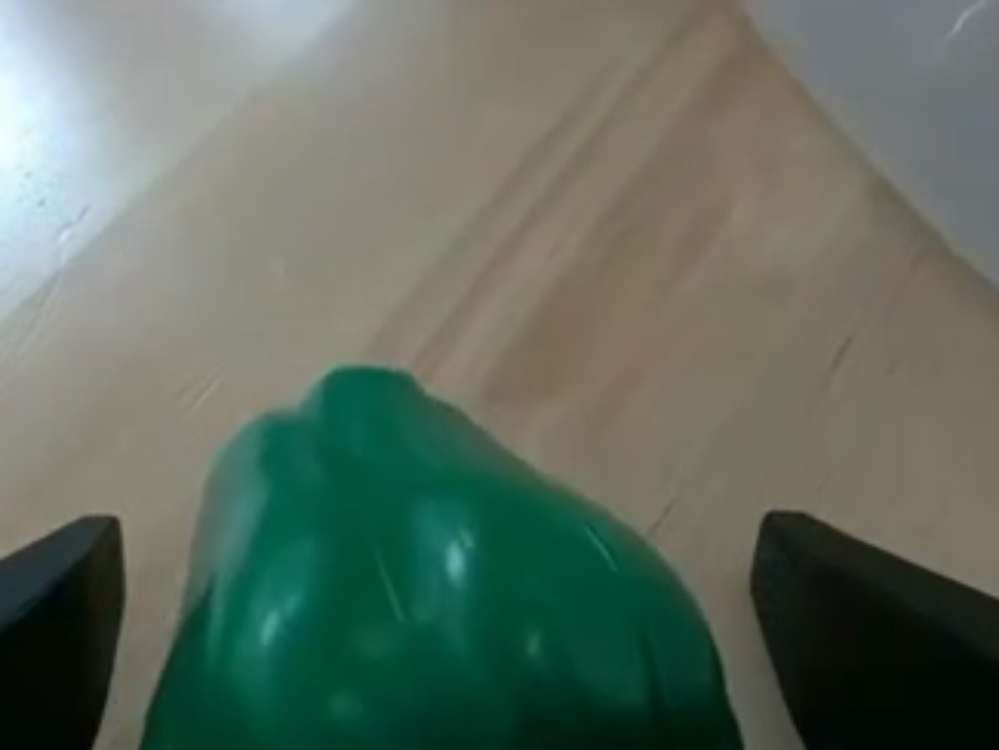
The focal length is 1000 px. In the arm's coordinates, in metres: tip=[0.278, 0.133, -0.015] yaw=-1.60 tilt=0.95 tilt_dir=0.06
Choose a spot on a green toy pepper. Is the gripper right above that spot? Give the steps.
Green toy pepper: pixel (434, 665)
Where the gripper would land: (460, 570)
Gap right in the image ≈ -0.001 m
Gap up in the image ≈ -0.022 m
Image right, in the arm's axes = (cos(yaw), sin(yaw)) = (cos(-1.60), sin(-1.60)) = (-0.029, -1.000)
Image up, in the arm's axes = (-sin(yaw), cos(yaw)) = (1.000, -0.029)
Move = gap right × image right + gap up × image up = -0.001 × (-0.029, -1.000) + (-0.022) × (1.000, -0.029) = (-0.022, 0.002) m
Goal = tip + move = (0.278, 0.133) + (-0.022, 0.002) = (0.256, 0.135) m
Length of the move = √((-0.022)² + 0.002²) = 0.022 m
Lined up (within 0.02 m)? 0.022 ≥ 0.02, so no
